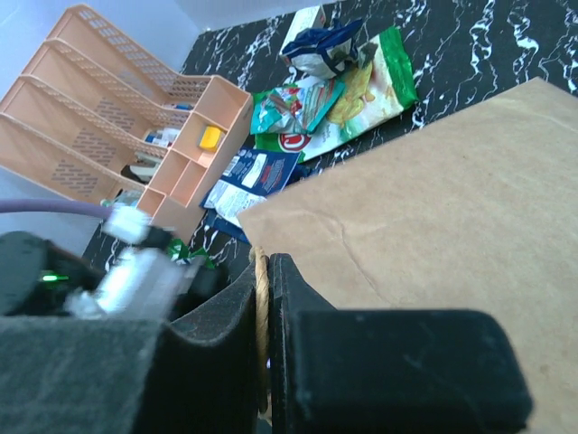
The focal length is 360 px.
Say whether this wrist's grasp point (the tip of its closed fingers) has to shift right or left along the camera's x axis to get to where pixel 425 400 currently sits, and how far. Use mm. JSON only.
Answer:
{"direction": "right", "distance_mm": 20}

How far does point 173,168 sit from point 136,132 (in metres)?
0.265

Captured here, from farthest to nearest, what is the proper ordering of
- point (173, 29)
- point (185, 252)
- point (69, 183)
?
1. point (173, 29)
2. point (69, 183)
3. point (185, 252)

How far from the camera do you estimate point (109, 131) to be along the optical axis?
742 mm

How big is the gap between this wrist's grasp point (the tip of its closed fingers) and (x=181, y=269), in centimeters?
8.2

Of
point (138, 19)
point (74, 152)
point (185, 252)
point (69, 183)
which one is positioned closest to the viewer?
point (185, 252)

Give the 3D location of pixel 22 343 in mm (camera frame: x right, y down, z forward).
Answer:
(-24, 11, 32)

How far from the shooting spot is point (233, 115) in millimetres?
704

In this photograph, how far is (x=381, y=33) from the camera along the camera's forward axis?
0.561m

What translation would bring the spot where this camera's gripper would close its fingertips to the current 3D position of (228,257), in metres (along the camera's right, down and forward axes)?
(-0.091, 0.043, 0.425)

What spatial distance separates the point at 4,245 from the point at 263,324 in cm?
22.1

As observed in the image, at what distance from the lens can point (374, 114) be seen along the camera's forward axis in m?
0.515

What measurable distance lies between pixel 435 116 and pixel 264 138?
0.285 m

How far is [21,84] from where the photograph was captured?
0.640m

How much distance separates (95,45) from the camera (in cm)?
71.0

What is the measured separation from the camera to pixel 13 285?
20.1 cm

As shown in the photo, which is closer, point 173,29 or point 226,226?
point 226,226

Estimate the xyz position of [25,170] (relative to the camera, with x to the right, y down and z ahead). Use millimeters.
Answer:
(-504, -95, 670)

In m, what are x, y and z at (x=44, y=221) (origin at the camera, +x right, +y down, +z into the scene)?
(-0.533, 0.001, 0.765)

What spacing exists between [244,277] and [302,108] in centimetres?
47.0

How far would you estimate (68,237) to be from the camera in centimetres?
80.7

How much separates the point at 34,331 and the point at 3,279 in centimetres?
22.4

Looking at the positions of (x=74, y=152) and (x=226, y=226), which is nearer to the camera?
(x=226, y=226)

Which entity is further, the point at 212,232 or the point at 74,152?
the point at 74,152

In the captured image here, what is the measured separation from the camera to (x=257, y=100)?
0.665m

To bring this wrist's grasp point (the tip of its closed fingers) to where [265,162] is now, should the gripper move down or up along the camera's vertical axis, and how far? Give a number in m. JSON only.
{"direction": "up", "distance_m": 0.110}

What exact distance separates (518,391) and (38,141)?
0.833 m
